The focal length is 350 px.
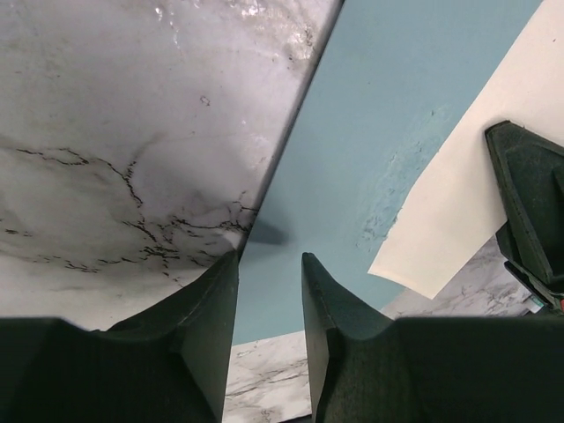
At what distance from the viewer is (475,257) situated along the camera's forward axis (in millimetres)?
295

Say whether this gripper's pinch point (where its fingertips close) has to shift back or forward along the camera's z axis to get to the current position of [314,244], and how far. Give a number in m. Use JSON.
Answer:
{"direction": "forward", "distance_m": 0.025}

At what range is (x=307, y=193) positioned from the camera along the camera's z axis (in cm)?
14.8

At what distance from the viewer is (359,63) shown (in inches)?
4.69

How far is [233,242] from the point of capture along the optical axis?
0.482 feet

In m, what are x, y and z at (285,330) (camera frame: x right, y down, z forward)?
(0.000, 0.073, 0.218)

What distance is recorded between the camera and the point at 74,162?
3.80 inches

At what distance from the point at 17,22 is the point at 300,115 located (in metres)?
0.079

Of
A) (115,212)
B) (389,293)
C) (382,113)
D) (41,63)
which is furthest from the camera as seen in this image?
(389,293)

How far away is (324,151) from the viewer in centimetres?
13.8

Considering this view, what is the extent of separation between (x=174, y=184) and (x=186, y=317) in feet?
0.171

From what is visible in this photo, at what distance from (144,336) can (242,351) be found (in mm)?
160

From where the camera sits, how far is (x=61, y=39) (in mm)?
78

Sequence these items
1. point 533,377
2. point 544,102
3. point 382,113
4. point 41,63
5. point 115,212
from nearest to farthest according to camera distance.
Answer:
1. point 533,377
2. point 41,63
3. point 115,212
4. point 382,113
5. point 544,102

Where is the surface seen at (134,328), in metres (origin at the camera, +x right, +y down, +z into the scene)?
(-0.030, 0.023, 0.069)

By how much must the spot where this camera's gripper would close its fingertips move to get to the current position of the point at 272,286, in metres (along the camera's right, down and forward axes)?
(0.000, 0.018, 0.031)

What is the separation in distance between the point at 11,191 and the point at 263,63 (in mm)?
80

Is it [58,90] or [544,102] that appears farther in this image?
[544,102]

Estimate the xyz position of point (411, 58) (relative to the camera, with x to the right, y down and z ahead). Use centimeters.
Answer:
(4.8, -5.9, 12.8)

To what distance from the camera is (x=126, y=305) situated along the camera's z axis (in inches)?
5.53

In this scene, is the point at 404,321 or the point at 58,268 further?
the point at 58,268

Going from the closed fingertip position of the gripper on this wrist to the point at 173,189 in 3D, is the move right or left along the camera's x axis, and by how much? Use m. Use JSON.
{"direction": "left", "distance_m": 0.031}

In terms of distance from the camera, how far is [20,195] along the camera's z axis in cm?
9.5

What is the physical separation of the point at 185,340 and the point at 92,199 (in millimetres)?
62

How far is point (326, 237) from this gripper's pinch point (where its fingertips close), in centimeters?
3.9
